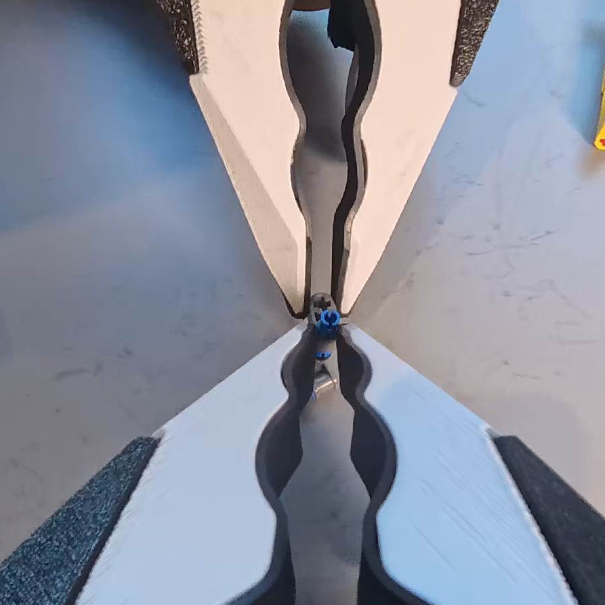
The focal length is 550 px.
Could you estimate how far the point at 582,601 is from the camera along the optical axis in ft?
0.200

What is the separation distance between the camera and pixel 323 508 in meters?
0.153

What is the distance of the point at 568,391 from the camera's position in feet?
0.531

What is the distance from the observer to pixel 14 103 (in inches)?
9.37

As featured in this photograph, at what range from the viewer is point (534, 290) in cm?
17.9

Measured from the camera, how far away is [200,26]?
0.133m

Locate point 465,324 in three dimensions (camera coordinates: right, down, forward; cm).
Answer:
(5.4, 0.9, 17.6)

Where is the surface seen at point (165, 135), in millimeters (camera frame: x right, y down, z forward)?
(-51, -60, 224)

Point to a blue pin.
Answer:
[324,324]

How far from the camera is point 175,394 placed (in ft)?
0.571

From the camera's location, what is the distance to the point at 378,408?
100mm
